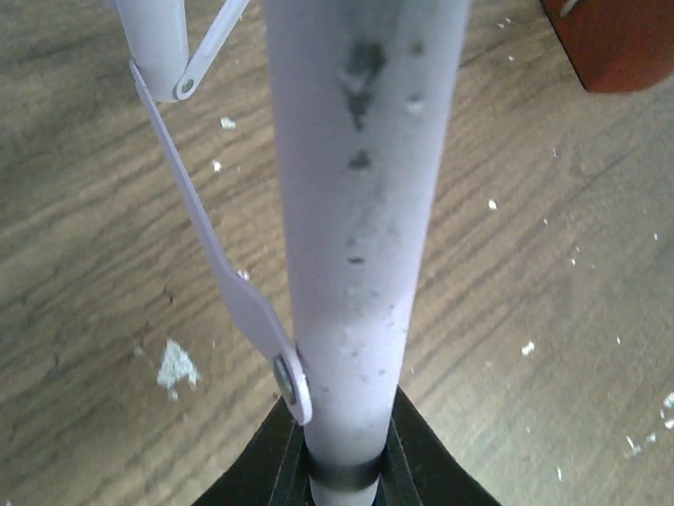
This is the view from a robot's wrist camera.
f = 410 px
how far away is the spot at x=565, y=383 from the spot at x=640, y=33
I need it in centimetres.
I get 20.4 cm.

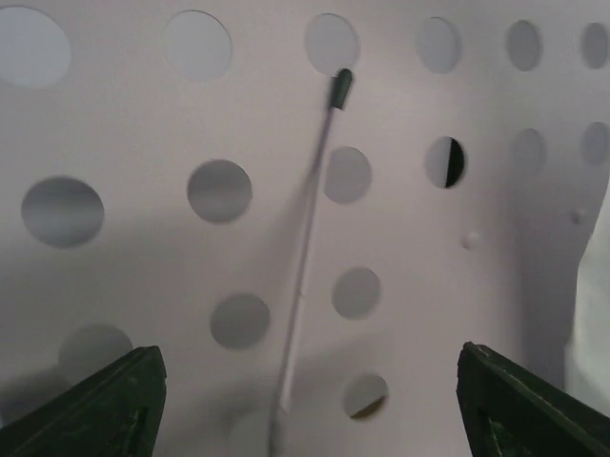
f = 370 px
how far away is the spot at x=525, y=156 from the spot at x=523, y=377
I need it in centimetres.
I get 12.9 cm.

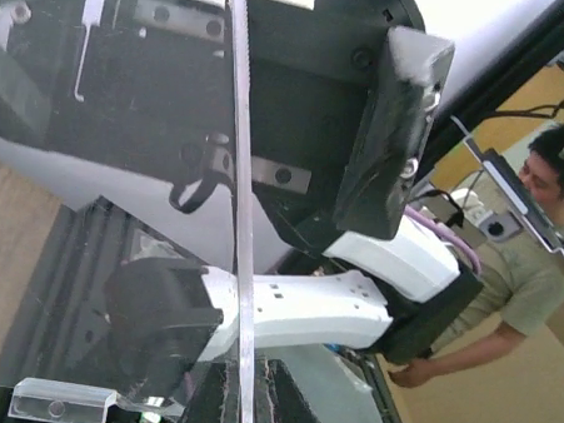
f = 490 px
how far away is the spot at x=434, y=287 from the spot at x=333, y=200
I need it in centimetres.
I get 30.2 cm.

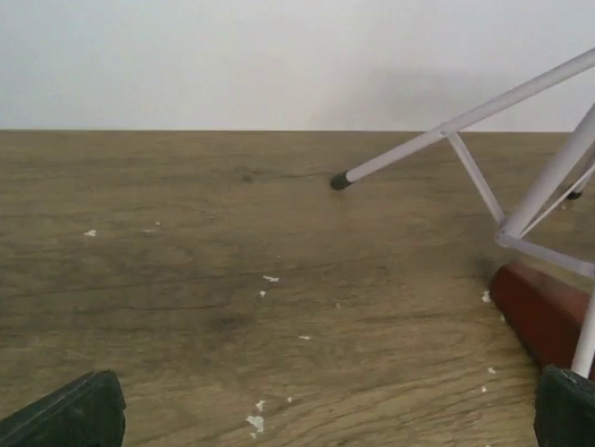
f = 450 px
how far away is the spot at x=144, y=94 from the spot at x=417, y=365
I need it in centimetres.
I get 42.8 cm.

